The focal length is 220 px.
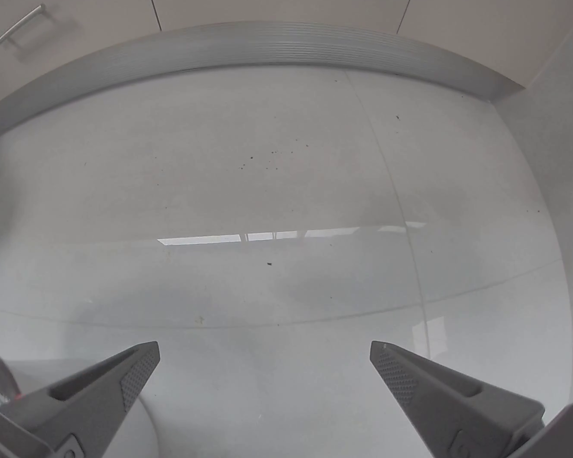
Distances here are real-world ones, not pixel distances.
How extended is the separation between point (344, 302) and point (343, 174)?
0.168 meters

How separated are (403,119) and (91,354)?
601 mm

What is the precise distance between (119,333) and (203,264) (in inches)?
5.24

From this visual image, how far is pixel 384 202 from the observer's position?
29.4 centimetres

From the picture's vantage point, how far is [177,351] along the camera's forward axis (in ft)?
0.664

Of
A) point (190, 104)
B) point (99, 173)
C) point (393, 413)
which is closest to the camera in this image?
point (393, 413)

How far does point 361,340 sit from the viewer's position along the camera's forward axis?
22.7 cm

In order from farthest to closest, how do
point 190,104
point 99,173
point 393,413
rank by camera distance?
point 190,104 → point 99,173 → point 393,413

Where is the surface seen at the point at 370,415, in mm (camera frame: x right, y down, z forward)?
(99, 205, 196)

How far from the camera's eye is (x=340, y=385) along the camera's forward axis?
207mm

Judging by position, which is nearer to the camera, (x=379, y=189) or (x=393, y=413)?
(x=393, y=413)

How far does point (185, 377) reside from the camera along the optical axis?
19.4 cm

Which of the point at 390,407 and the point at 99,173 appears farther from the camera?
the point at 99,173

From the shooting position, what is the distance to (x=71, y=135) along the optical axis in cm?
29.4

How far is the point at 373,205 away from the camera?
11.41 inches

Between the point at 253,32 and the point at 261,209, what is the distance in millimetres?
328

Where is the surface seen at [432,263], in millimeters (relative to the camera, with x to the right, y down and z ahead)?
(194, 45, 268)

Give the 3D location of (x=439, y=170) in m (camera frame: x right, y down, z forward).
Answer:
(0.258, -0.098, 0.331)

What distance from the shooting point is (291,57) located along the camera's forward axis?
0.379 meters

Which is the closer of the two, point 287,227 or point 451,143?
point 287,227

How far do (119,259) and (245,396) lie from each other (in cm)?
21.9

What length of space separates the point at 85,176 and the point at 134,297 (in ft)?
0.733

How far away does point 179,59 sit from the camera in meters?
0.341
